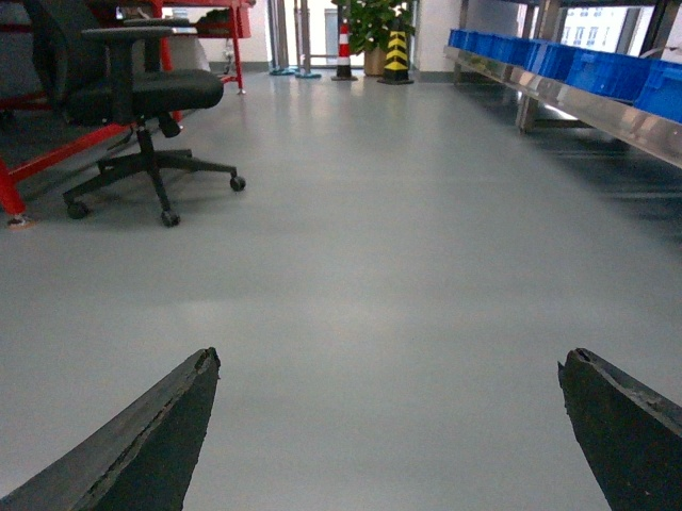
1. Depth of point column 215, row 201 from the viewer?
roughly 1.660 m
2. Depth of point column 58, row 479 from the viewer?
roughly 0.065 m
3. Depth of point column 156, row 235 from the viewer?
roughly 1.417 m
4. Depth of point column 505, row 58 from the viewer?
roughly 2.498 m
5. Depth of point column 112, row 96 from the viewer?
roughly 1.302 m
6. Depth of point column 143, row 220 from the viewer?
roughly 1.516 m
